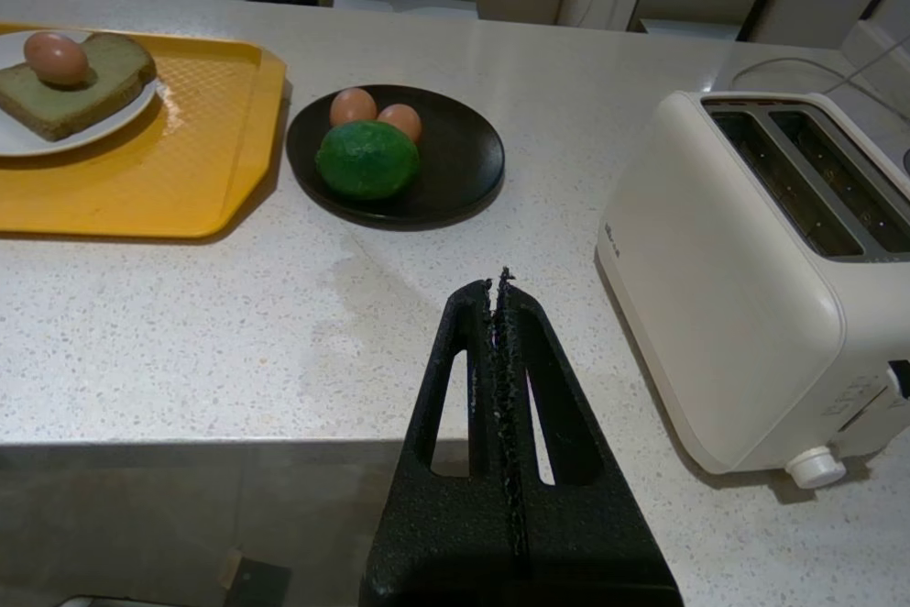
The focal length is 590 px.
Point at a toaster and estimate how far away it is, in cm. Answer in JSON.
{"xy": [781, 265], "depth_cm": 30.3}
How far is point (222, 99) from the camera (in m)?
0.586
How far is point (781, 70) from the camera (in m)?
0.765
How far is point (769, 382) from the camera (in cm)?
31.4
